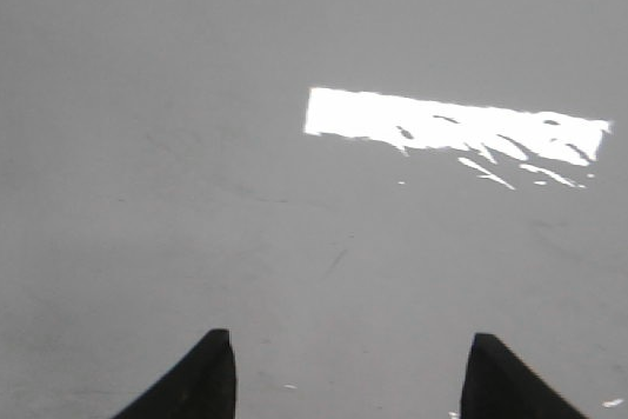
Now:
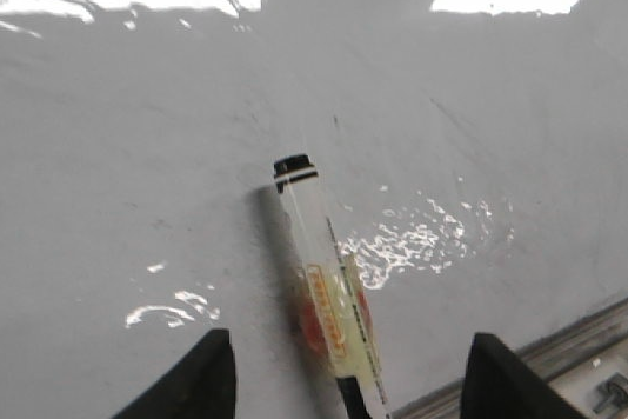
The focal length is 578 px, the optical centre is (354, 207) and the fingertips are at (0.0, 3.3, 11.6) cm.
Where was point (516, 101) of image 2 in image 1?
out of view
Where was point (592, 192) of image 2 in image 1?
out of view
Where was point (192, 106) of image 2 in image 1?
out of view
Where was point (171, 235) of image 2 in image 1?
[624, 380]
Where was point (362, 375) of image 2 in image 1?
out of view
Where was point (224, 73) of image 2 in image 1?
out of view
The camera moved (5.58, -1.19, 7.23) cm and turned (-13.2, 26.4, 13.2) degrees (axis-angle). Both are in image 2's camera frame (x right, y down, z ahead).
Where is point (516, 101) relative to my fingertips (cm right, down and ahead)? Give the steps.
Match in image 1: out of view, so can't triangulate
Depth by eye ~ 30.9 cm
Right of the camera = (x - centre x) * depth / focal length = (516 - 354) * 30.9 / 578 = 8.7 cm
Down from the camera = (y - centre y) * depth / focal length = (101 - 207) * 30.9 / 578 = -5.7 cm
Offset = (right, down, depth) - fingertips = (8.7, -5.7, 30.9) - (0.0, 3.3, 11.6) = (8.7, -9.0, 19.3) cm
Between the fingers? no
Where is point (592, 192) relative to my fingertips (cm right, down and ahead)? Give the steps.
Match in image 1: out of view, so can't triangulate
Depth by eye ~ 33.9 cm
Right of the camera ~ 13.8 cm
Down from the camera ~ -0.9 cm
Offset = (right, down, depth) - fingertips = (13.8, -0.9, 33.9) - (0.0, 3.3, 11.6) = (13.8, -4.2, 22.3) cm
Between the fingers? no
